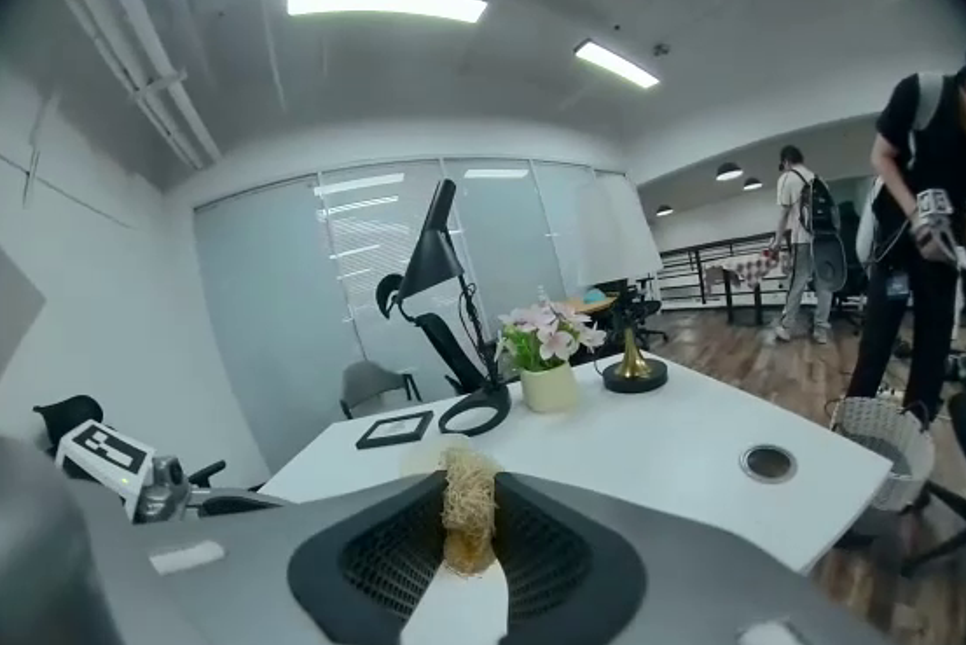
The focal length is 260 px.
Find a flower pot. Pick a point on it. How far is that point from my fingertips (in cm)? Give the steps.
Where the fingertips would meet: pixel (462, 467), depth ≈ 10.7 cm
Flower pot: pixel (549, 392), depth ≈ 47.1 cm
Forward = object depth − fingertip depth = 47.1 − 10.7 = 36.4 cm
Right of the fingertips ≈ 13.7 cm
Down from the fingertips ≈ 3.8 cm
Total distance = √(forward² + right² + down²) = √(36.4² + 13.7² + 3.8²) = 39.1 cm
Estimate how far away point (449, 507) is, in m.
0.095
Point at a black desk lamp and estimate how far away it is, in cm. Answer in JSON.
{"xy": [434, 264], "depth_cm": 45.7}
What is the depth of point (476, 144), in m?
2.335
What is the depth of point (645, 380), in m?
0.434
